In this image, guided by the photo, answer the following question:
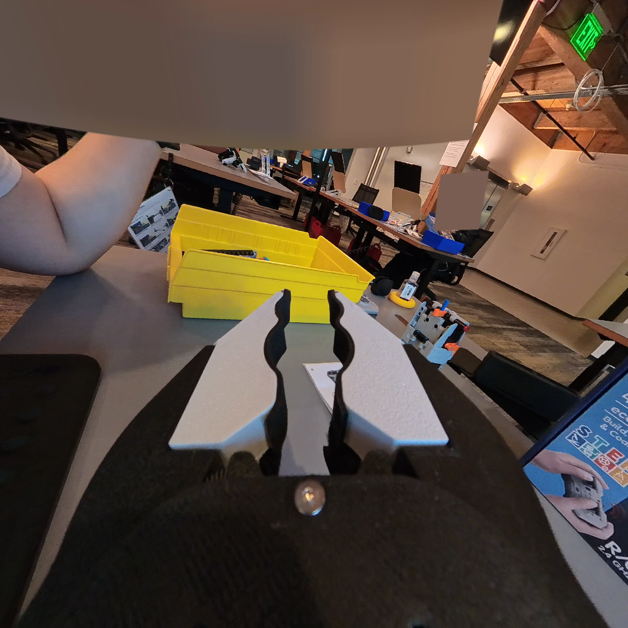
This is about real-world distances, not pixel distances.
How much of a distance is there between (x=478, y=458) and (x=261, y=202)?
1808mm

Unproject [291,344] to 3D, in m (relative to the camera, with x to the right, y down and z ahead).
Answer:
(-0.032, 0.043, 0.378)

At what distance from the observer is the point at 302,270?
1.199ft

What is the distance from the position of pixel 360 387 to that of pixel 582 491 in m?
0.337

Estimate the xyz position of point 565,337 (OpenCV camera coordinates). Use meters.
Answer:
(3.874, 0.355, 4.061)

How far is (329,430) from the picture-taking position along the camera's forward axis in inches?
10.50

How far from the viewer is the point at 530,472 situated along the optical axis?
0.294 metres

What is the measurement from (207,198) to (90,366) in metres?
1.694

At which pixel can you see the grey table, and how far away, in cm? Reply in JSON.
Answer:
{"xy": [119, 322], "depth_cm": 30.4}

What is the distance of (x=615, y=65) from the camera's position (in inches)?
121.42

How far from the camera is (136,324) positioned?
0.311 m

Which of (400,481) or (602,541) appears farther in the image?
(602,541)

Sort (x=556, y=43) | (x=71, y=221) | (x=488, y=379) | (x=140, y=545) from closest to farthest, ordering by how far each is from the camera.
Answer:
1. (x=140, y=545)
2. (x=71, y=221)
3. (x=488, y=379)
4. (x=556, y=43)

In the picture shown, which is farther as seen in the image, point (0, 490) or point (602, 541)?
point (602, 541)

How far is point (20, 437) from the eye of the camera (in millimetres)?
164

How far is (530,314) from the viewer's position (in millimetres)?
4689

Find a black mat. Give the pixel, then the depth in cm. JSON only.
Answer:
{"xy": [41, 425], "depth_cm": 17.4}

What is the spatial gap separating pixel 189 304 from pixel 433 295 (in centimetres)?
328.7

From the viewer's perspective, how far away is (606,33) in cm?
270.1
